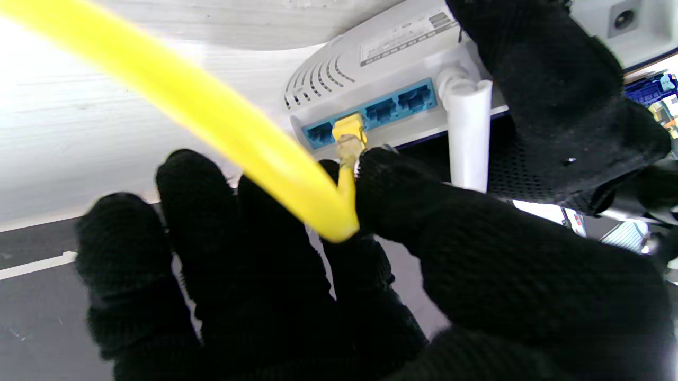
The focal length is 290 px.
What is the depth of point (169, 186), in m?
0.09
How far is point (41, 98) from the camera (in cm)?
17.0
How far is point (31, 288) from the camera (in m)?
0.39
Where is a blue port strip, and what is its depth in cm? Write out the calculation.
Pixel: (413, 99)
Edges: (365, 102), (374, 128)
Size in the image = sqrt((374 - 365)**2 + (128 - 102)**2) = 28 px
Real size ~ 1.1 cm
Depth = focal length * real size / size in the image = 290 * 1.1 / 28 = 11.4 cm
